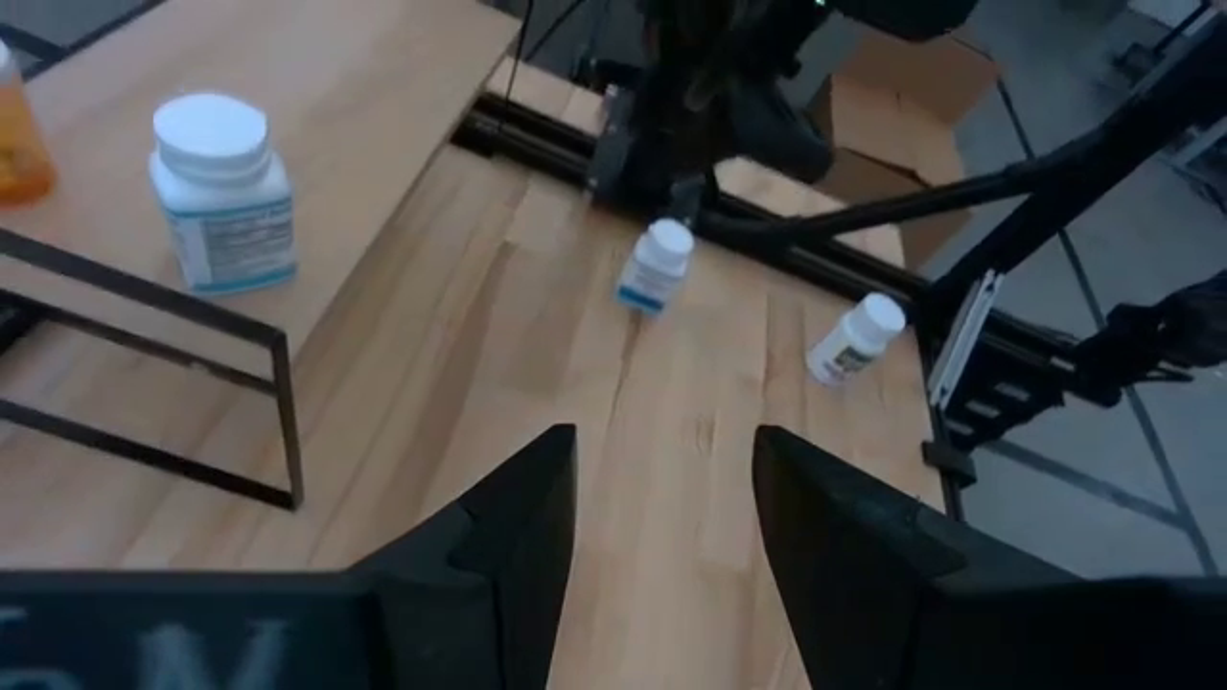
teleop here, will the round white cap @ column 875, row 319 fit between the pads at 20 millimetres open? (Y/N)
Answer:
N
What length does the white bottle @ column 219, row 179 have in millimeters? Tell me briefly.
Answer:
About 87 millimetres, I think.
which is nearer, the orange medicine bottle @ column 31, row 163 or the round white cap @ column 875, row 319
Tell me briefly.
Answer:
Going with the orange medicine bottle.
